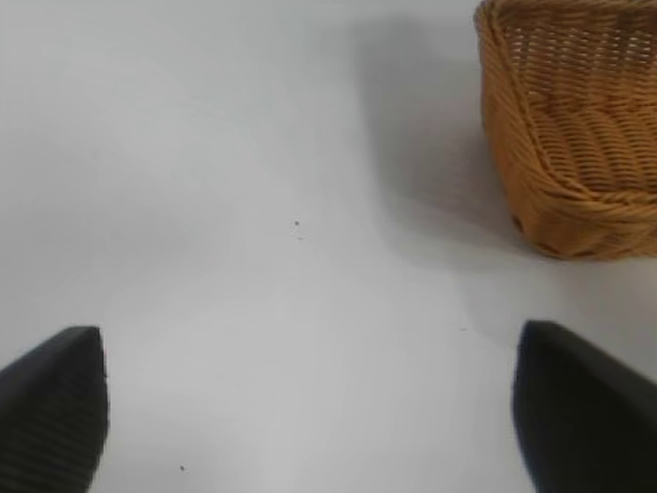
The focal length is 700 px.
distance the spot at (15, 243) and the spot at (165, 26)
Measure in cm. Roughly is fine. 23 centimetres
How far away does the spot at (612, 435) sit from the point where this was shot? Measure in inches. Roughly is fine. 4 inches
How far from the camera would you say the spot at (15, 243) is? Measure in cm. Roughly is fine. 43 centimetres
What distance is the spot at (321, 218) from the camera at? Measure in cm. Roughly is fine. 46 centimetres
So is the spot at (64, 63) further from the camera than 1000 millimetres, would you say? No
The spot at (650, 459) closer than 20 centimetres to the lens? Yes
